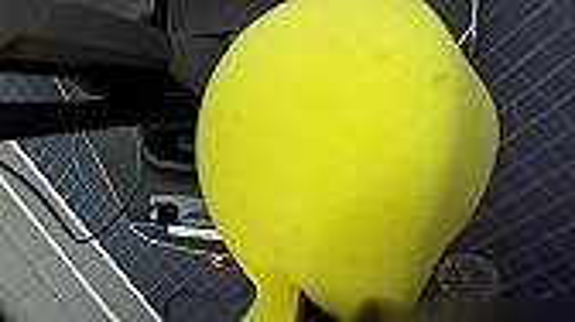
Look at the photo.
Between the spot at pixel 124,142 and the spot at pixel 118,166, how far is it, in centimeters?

Roughly 4.4 centimeters.

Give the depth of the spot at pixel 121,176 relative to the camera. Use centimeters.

Roughly 49.1 centimeters.

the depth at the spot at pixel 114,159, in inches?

Roughly 19.1 inches.

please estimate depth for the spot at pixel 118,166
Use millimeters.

Roughly 488 millimeters.

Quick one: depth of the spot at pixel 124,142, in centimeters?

Roughly 47.5 centimeters.

